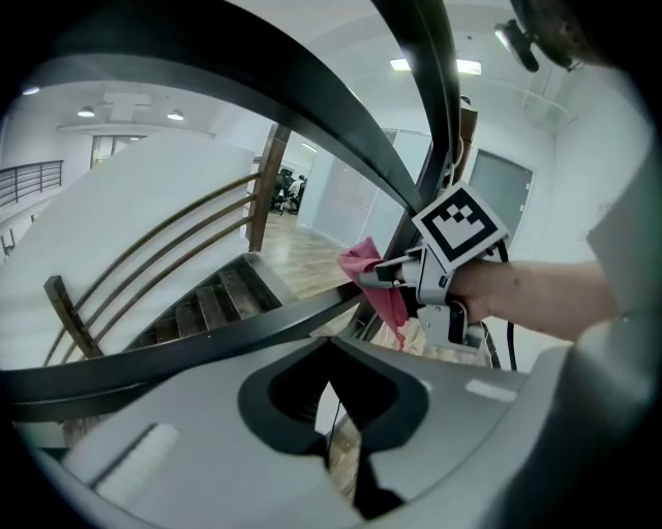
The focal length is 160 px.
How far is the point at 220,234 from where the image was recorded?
1.186 metres

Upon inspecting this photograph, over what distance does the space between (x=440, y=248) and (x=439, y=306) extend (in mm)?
62

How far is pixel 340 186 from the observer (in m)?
2.796

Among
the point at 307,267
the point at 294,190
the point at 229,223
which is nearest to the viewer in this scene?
the point at 229,223

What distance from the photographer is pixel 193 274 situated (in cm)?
113.4

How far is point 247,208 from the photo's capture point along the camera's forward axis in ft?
4.223

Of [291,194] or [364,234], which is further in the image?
[291,194]

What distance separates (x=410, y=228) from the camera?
347 millimetres

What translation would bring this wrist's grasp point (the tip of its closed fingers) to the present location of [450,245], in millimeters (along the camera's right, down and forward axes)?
(96, -70, 4)

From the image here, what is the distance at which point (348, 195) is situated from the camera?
2.725m

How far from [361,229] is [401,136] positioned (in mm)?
1704

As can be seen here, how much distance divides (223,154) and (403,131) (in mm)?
2562

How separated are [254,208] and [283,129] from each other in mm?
718

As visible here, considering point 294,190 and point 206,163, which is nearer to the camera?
point 206,163

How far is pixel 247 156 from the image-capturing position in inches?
41.96

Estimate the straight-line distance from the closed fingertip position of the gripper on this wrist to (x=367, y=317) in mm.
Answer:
380

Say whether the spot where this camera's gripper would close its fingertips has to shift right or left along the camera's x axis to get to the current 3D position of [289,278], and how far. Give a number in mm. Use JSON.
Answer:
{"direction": "left", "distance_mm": 339}

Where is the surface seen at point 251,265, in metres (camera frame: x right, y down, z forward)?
(-0.651, 0.002, 1.253)

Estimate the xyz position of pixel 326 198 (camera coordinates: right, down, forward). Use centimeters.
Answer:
(-4.8, -132.8, 301.2)

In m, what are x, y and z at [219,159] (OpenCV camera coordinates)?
(-0.836, -0.811, 0.926)

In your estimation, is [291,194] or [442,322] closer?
[442,322]

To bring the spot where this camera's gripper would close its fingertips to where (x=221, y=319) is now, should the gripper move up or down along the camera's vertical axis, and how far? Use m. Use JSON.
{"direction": "down", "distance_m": 0.356}

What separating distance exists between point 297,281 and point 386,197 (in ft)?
6.470

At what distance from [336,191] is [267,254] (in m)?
2.025

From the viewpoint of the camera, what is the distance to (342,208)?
281.7 cm

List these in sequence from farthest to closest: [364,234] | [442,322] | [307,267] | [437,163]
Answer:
[364,234], [307,267], [437,163], [442,322]

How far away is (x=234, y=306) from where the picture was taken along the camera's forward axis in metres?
0.993
